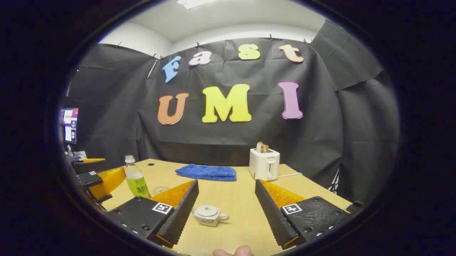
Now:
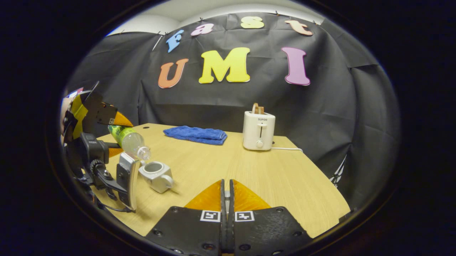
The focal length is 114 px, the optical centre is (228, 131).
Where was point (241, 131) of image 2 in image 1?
[246, 165]
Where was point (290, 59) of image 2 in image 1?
[286, 94]
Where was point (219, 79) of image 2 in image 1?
[223, 119]
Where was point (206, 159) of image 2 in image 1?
[231, 196]
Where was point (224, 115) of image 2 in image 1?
[230, 152]
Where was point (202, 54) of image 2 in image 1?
[203, 90]
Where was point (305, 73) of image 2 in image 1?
[299, 106]
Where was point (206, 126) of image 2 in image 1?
[213, 162]
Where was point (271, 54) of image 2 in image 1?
[269, 89]
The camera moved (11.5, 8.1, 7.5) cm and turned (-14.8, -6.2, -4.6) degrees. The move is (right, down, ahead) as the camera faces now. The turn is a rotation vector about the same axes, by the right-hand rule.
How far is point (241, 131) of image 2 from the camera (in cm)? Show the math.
Match in image 1: (246, 165)
Lens distortion: too large to triangulate
Estimated depth ≈ 70.3 cm
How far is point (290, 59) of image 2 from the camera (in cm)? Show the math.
Match in image 1: (286, 94)
Lens distortion: too large to triangulate
Estimated depth ≈ 44.7 cm
